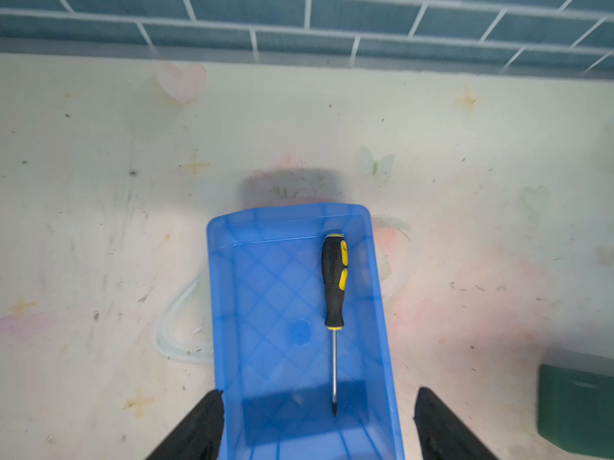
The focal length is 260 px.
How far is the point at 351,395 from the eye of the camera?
0.240 m

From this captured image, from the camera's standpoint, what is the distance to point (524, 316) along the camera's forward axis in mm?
261

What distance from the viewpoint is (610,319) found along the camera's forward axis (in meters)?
0.264

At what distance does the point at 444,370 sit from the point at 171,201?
323 mm

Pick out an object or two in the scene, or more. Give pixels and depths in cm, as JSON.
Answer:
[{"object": "blue bin", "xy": [273, 286], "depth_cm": 25.8}, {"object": "dark green case", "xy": [612, 409], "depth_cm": 22.6}, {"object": "screwdriver", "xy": [334, 278], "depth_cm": 24.2}]

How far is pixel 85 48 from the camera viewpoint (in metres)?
0.309

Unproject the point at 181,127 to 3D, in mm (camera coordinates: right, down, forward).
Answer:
(-135, -104, 290)

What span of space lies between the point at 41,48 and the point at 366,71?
36.5 cm

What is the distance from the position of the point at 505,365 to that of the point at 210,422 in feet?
0.988

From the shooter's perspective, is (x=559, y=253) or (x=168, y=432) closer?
(x=168, y=432)

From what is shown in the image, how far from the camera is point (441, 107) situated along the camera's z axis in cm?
30.4

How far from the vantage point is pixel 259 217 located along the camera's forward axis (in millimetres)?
223

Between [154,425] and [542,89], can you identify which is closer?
[154,425]

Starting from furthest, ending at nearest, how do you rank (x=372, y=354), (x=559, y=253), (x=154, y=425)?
(x=559, y=253) → (x=154, y=425) → (x=372, y=354)

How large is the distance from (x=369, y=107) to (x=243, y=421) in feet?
1.086

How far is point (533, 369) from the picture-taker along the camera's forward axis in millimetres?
252

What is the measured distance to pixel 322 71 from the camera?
308 millimetres

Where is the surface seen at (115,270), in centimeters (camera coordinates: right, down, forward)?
(-18.6, 3.8, 26.2)
